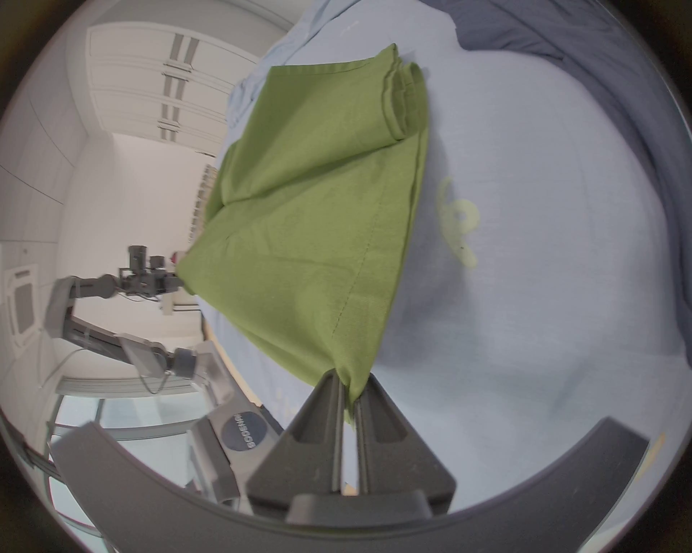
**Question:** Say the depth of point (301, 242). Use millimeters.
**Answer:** around 143 mm

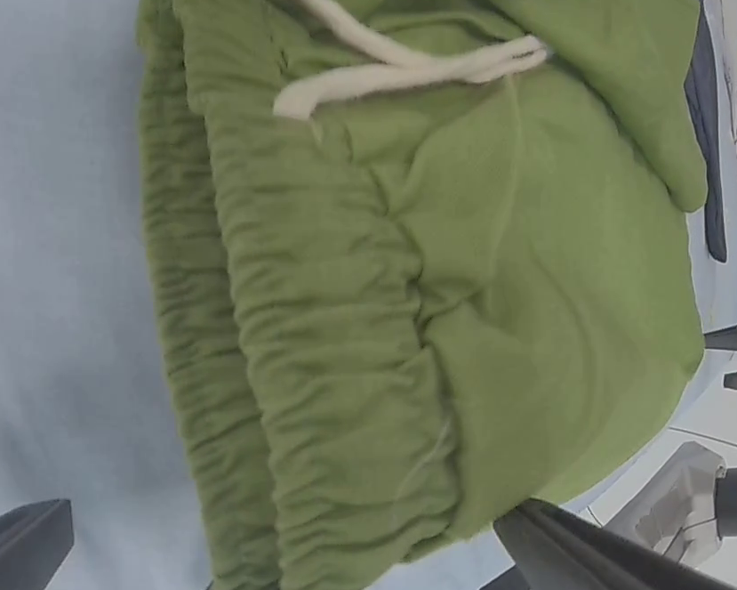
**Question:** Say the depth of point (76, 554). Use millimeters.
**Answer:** around 93 mm

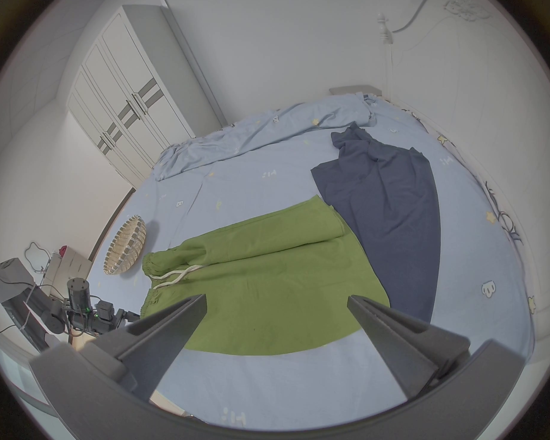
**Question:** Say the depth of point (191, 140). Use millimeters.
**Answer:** around 1057 mm

